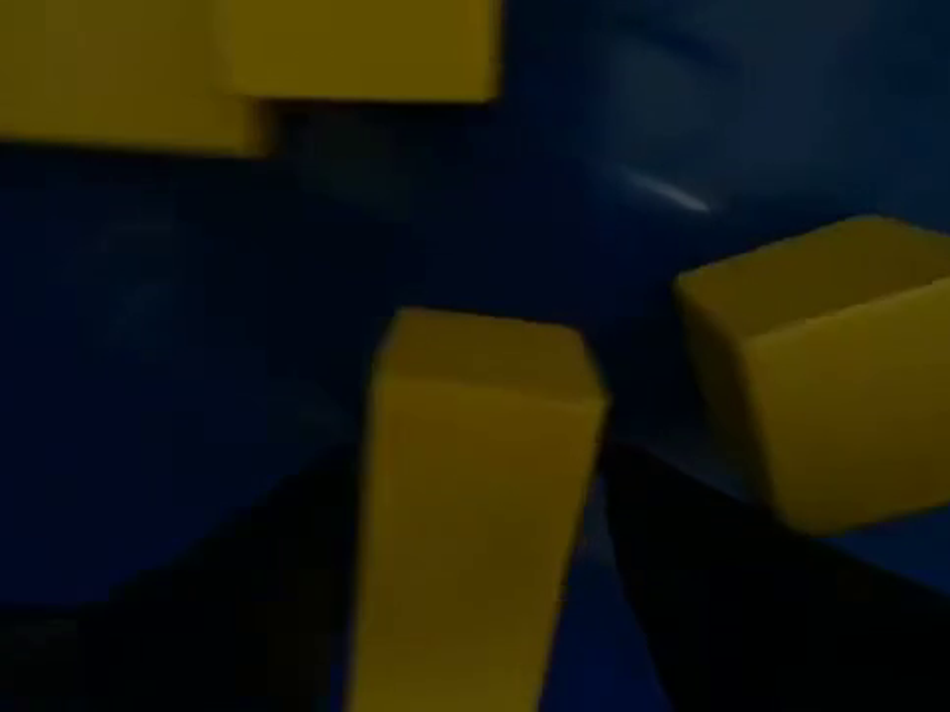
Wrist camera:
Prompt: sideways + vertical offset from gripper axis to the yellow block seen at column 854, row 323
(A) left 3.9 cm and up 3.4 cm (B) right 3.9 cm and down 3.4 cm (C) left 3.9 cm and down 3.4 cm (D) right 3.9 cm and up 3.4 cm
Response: D

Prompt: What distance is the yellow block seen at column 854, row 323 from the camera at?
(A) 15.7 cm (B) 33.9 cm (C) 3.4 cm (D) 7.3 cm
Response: D

